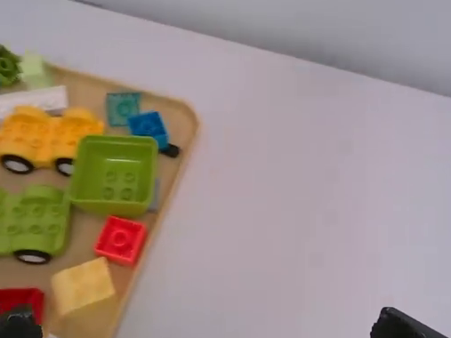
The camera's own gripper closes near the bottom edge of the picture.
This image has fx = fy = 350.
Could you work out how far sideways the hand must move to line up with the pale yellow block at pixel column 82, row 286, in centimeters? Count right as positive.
-9.0
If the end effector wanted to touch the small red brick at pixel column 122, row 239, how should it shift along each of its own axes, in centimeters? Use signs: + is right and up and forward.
[-6.6, -7.9, 16.7]
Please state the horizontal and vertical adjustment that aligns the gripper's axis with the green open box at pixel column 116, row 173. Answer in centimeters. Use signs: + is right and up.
[-7.6, -4.0]
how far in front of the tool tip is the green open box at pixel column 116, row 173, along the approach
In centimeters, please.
21.2
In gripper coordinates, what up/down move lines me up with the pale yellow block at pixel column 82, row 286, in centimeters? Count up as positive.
-9.7
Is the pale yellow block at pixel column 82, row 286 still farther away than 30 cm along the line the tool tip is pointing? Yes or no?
no
